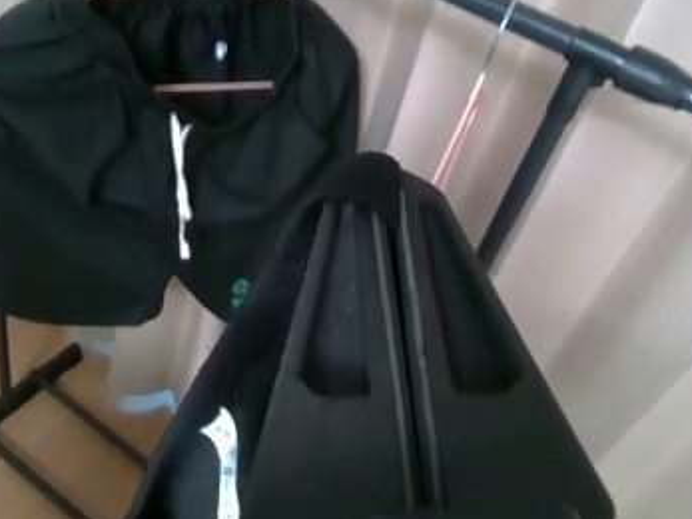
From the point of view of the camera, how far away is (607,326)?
2.779 feet

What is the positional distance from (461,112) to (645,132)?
0.204 meters

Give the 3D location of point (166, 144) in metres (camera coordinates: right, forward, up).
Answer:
(-0.186, 0.663, 0.119)

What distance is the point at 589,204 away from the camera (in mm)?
767

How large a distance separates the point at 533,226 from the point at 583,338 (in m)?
0.211

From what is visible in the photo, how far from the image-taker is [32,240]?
2.349ft

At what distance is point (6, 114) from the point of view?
58.7 centimetres

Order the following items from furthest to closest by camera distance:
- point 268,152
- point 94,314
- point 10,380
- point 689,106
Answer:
1. point 10,380
2. point 94,314
3. point 268,152
4. point 689,106

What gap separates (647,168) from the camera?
2.406 ft

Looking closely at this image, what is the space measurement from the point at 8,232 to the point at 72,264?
0.081 m

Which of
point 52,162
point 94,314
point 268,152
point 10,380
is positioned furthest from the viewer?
point 10,380

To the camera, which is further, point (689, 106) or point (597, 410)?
point (597, 410)

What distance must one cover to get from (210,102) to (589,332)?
0.571 meters

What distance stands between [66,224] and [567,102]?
20.77 inches

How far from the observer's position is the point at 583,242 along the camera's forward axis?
812 mm

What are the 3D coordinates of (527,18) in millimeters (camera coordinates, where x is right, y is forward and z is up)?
(135, 471, 178)

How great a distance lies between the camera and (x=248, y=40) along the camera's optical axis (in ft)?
2.352

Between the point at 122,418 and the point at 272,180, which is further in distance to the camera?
the point at 122,418

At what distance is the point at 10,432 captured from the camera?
4.455ft

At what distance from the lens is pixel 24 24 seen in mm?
562

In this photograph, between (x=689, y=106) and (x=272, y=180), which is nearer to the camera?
(x=689, y=106)

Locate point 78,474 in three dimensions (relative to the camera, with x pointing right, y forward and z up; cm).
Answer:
(-54.7, 133.6, -43.8)

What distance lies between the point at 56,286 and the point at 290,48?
1.310 feet
